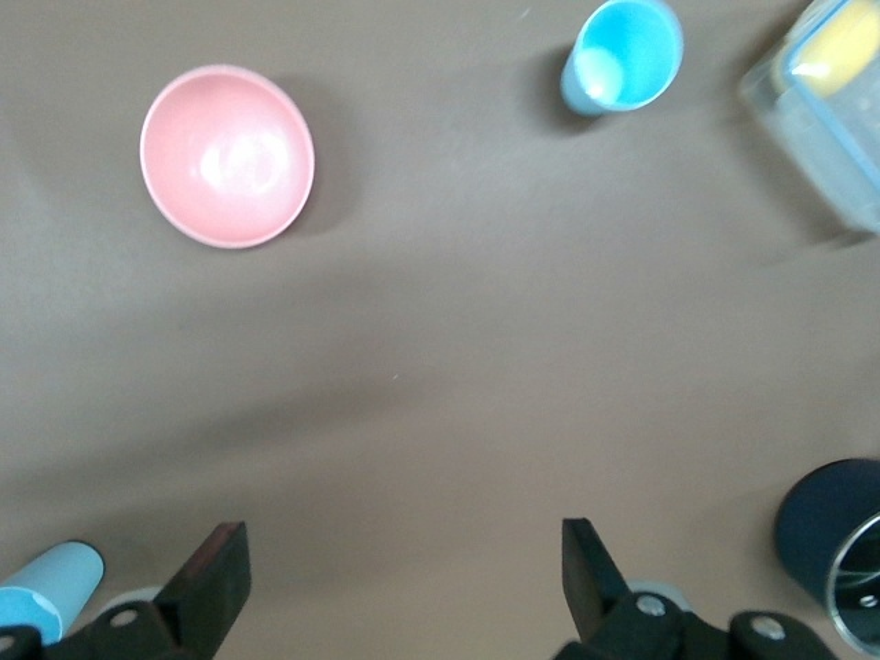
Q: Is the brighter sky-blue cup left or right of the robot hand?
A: The answer is right.
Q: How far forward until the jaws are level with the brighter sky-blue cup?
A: 0.311 m from the fingertips.
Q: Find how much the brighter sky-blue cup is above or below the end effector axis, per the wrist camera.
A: Shift 0.259 m up to line up.
